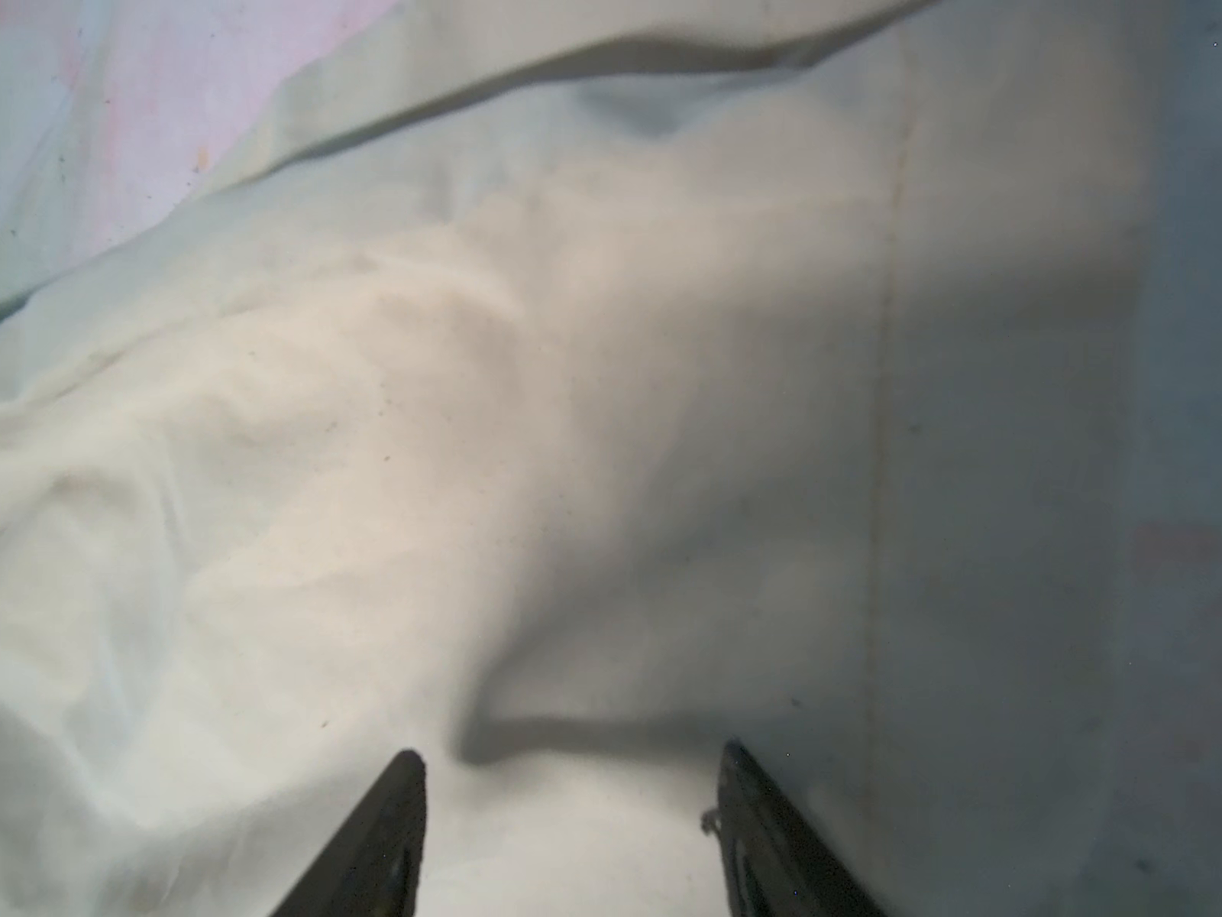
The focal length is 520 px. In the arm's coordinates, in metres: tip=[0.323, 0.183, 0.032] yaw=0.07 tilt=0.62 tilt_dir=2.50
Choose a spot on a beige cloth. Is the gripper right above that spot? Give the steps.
Beige cloth: pixel (372, 397)
Spot straight below the gripper: (592, 726)
Gap right in the image ≈ -0.044 m
Gap up in the image ≈ 0.064 m
Image right, in the arm's axes = (cos(yaw), sin(yaw)) = (cos(0.07), sin(0.07)) = (0.998, 0.070)
Image up, in the arm's axes = (-sin(yaw), cos(yaw)) = (-0.070, 0.998)
Move = gap right × image right + gap up × image up = -0.044 × (0.998, 0.070) + 0.064 × (-0.070, 0.998) = (-0.048, 0.061) m
New position = tip + move = (0.323, 0.183) + (-0.048, 0.061) = (0.275, 0.244) m
Length of the move = √((-0.048)² + 0.061²) = 0.078 m
Lined up (within 0.02 m)? 0.078 ≥ 0.02, so no
